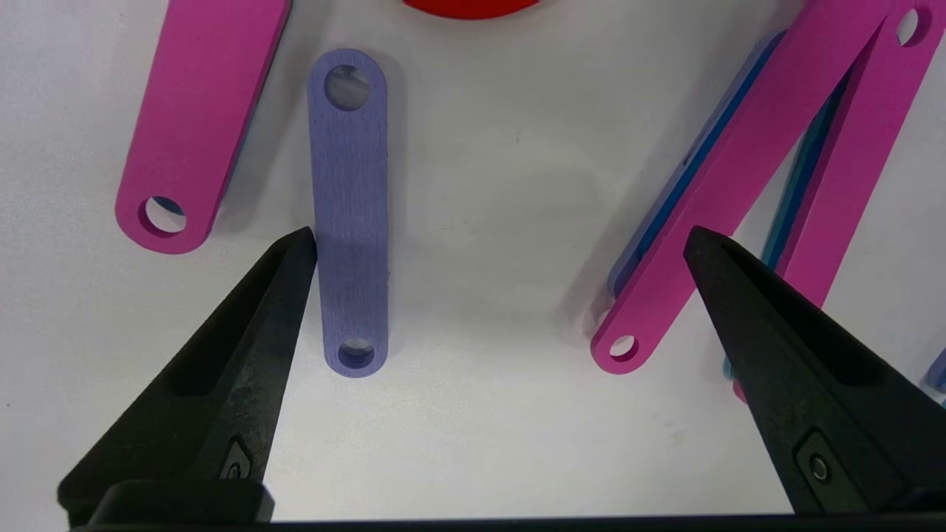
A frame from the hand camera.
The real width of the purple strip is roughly 18mm.
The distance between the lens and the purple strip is 119mm.
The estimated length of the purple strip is 86mm.
